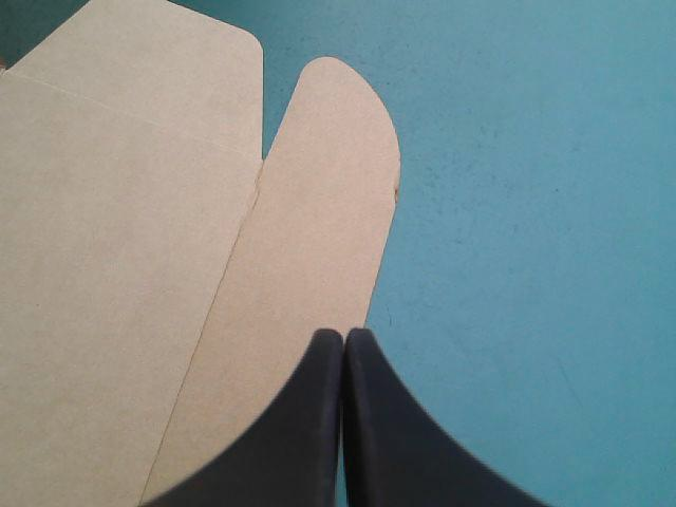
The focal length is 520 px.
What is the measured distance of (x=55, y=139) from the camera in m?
0.365

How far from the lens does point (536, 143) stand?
390 millimetres

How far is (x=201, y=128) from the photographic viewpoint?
1.242ft

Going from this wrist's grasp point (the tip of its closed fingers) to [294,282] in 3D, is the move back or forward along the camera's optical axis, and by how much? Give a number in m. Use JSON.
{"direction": "forward", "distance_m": 0.229}

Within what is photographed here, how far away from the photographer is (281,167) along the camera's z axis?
14.77 inches

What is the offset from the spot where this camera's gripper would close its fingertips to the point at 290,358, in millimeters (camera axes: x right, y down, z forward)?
(-31, 51, 213)

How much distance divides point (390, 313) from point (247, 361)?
98 mm

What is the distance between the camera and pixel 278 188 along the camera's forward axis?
0.370 metres

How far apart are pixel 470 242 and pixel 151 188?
0.736 ft

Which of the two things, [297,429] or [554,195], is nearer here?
[297,429]

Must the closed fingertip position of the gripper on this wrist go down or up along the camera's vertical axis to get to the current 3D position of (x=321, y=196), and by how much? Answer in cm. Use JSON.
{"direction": "up", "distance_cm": 5.5}

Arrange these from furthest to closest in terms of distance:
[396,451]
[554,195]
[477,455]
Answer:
[554,195] > [477,455] > [396,451]

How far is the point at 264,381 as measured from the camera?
330 mm

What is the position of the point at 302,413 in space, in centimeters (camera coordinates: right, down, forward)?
(-0.5, 2.9, 8.3)

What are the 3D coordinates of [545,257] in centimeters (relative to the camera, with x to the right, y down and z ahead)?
(14.5, 2.0, 36.5)

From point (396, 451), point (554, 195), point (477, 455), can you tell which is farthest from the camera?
point (554, 195)

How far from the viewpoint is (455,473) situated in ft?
0.219

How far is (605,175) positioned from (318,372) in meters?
0.357

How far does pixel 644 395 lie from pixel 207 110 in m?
0.355

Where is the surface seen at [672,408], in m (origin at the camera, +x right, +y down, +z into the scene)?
(0.216, 0.116, 0.339)

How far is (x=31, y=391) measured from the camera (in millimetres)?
315

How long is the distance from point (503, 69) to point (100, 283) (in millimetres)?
330

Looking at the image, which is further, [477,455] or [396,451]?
[477,455]

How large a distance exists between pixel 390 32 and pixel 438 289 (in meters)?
0.206

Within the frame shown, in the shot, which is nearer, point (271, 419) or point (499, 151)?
point (271, 419)

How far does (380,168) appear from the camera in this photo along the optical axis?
1.243ft

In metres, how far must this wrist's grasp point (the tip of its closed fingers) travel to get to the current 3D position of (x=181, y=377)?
0.229
